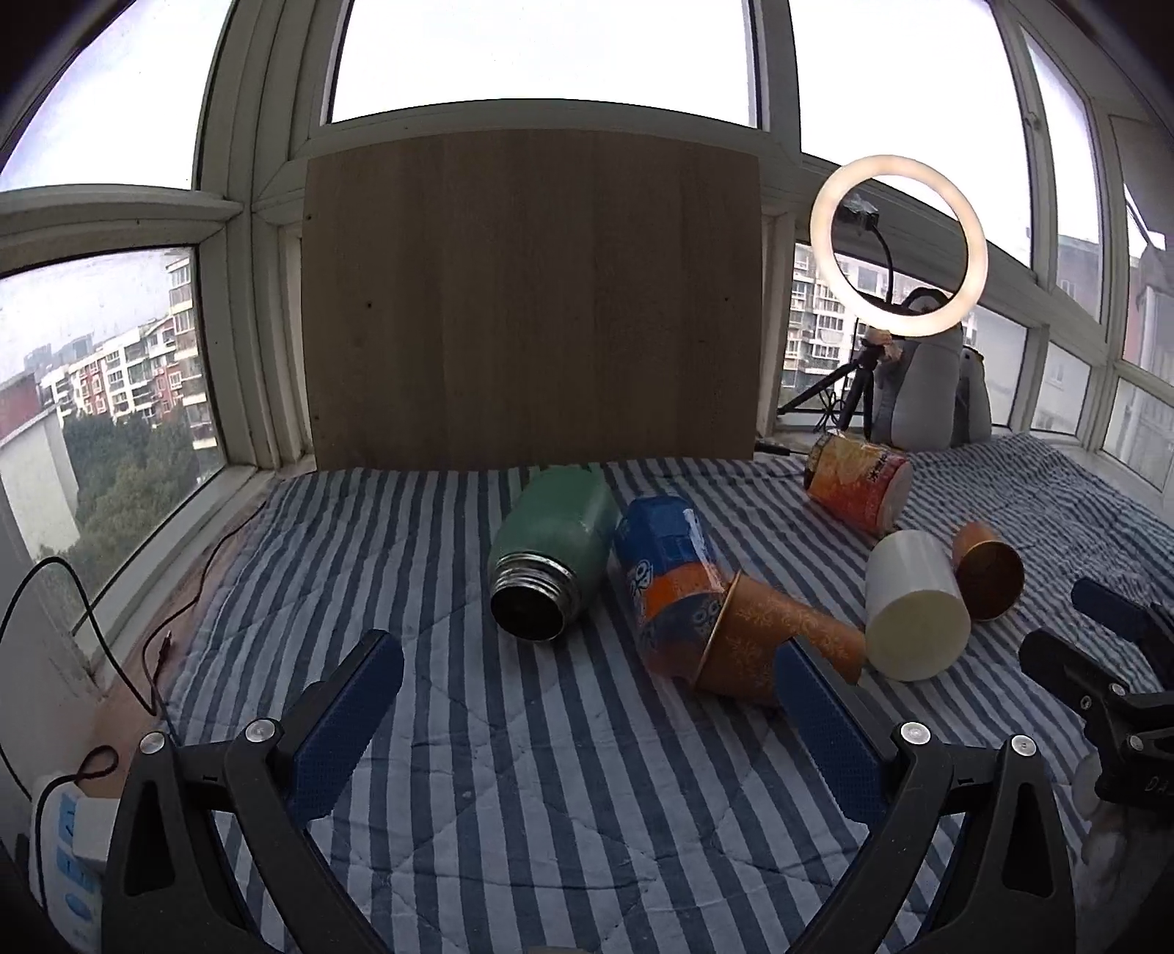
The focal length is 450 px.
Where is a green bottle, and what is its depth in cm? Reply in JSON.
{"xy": [548, 558], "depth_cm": 25.6}
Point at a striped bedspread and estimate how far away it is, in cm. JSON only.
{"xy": [556, 793], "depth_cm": 17.9}
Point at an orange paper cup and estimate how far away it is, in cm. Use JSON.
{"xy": [756, 621], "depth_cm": 20.7}
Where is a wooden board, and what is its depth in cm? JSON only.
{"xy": [519, 296], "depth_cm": 44.6}
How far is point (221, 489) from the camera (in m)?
0.420
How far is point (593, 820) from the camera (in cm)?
16.7
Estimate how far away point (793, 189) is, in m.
0.459
